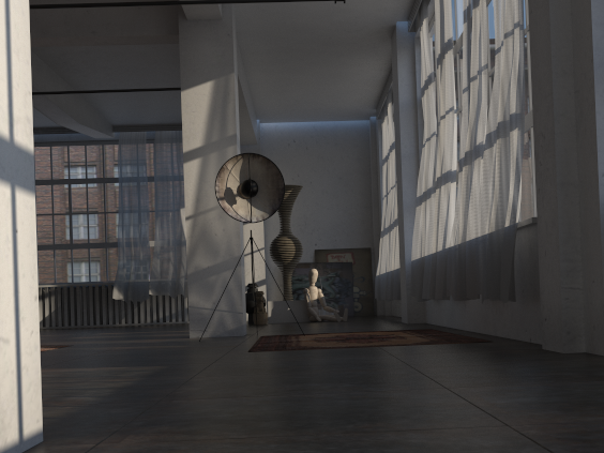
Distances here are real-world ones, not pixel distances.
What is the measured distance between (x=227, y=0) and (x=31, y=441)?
761 centimetres

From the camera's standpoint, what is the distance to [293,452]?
7.34ft

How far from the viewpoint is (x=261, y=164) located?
10.0 meters

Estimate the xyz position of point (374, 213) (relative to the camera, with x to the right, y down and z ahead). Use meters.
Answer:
(1.45, -0.25, 19.00)

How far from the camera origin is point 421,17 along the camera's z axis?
38.1 ft

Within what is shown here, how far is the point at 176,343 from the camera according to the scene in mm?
9087

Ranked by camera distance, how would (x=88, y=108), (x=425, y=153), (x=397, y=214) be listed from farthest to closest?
(x=88, y=108) → (x=397, y=214) → (x=425, y=153)

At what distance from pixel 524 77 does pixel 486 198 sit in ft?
3.72

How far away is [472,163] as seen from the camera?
7986 mm

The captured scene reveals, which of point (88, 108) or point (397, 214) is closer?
point (397, 214)

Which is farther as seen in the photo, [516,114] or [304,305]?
[304,305]

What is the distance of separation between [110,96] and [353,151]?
5.24m

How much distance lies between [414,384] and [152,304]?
15514 millimetres

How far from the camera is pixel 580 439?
2.22 m

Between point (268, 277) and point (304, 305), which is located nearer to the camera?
point (304, 305)

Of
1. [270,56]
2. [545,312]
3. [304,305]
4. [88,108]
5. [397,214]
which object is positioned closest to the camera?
[545,312]

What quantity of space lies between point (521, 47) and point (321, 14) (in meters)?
5.94

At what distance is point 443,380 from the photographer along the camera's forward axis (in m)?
3.94

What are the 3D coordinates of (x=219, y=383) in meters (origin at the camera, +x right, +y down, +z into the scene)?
(-0.37, 0.71, 4.27)

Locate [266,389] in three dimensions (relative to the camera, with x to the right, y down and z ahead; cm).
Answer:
(-15, 67, 390)

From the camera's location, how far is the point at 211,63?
10.5 meters

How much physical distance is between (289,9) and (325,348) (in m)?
6.16

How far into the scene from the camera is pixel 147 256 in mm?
18873
